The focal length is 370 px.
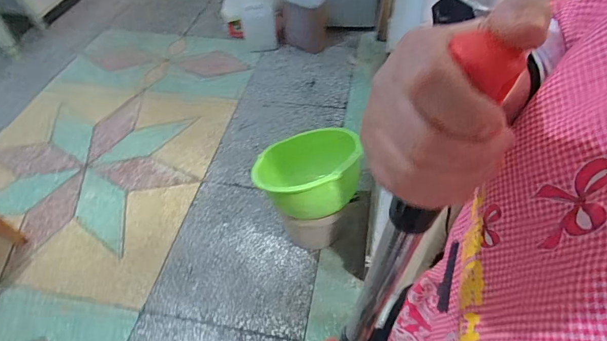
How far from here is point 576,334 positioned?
0.16 m

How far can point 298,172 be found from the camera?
1.37m

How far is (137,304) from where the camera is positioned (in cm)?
138.9

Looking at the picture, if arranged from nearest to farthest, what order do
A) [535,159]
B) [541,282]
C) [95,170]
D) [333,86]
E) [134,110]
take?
[541,282], [535,159], [95,170], [134,110], [333,86]

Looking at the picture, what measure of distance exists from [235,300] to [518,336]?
4.286ft

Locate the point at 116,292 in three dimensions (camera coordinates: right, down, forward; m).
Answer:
(-0.702, 0.456, 1.384)

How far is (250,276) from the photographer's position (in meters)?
1.44

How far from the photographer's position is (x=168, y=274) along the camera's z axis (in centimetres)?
143.7

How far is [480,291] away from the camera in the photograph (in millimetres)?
235

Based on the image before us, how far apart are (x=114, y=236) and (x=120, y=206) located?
145 millimetres

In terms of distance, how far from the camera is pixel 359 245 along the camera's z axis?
1507 mm

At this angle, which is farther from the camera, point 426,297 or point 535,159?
point 426,297

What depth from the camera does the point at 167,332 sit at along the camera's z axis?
131.1 centimetres

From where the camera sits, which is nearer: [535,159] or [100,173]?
[535,159]

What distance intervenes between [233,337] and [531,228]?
1.26 metres

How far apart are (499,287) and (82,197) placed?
6.081 feet

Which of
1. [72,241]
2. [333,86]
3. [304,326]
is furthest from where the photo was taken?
[333,86]

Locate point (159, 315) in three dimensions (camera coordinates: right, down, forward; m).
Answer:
(-0.526, 0.530, 1.343)

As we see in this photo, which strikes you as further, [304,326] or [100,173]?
[100,173]

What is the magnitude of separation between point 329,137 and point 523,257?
111.0 cm

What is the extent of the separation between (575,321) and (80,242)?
5.851 feet

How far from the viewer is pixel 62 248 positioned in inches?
60.32

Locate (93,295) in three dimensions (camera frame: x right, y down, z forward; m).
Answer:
(-0.824, 0.492, 1.452)
